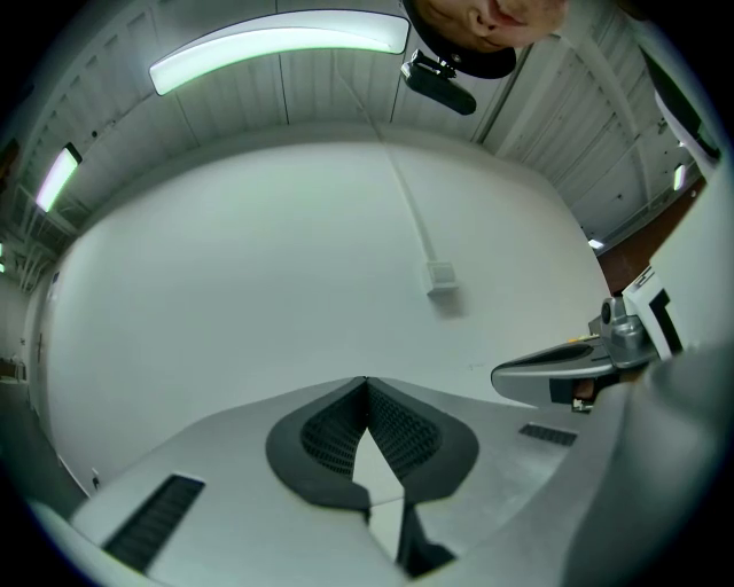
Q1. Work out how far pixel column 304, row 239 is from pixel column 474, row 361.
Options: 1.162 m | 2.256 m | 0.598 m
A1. 0.598 m

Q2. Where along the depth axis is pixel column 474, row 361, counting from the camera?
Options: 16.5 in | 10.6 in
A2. 16.5 in

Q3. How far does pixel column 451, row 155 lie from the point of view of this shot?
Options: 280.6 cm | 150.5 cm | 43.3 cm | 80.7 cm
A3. 80.7 cm

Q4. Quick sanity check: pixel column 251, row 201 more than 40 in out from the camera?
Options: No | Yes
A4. No

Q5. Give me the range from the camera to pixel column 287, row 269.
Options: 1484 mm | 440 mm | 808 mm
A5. 440 mm

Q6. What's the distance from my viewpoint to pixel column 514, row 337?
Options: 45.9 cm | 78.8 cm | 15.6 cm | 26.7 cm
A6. 45.9 cm

